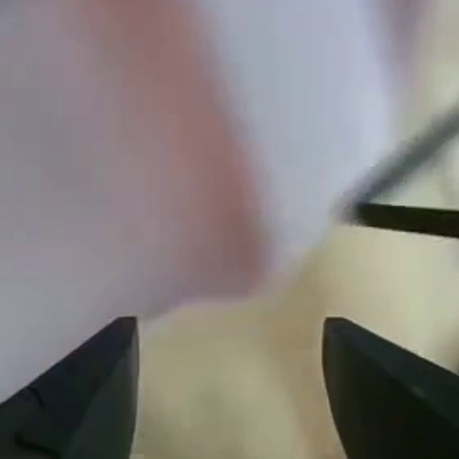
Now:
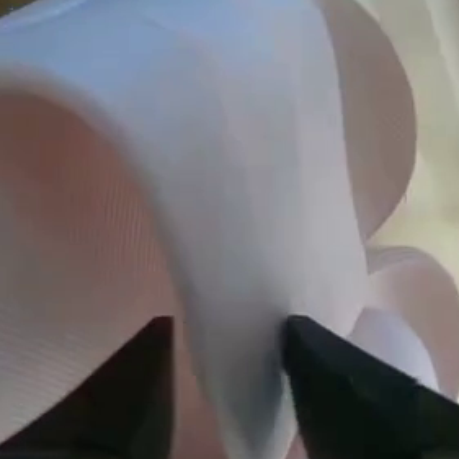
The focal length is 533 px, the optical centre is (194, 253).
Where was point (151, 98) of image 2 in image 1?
out of view
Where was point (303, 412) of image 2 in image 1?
on the gripper
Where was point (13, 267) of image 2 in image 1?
out of view
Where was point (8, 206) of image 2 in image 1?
out of view
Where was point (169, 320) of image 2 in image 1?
on the gripper
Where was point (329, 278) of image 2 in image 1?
out of view
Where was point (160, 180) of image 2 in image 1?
out of view
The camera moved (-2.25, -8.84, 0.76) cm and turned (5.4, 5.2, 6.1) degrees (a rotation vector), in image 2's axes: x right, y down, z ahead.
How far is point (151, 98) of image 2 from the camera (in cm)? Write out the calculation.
Match in image 1: out of view, so can't triangulate
Estimated depth ≈ 8.6 cm
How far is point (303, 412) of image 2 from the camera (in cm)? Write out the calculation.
Match in image 1: it moves with the camera, so can't triangulate
Estimated depth ≈ 9.7 cm
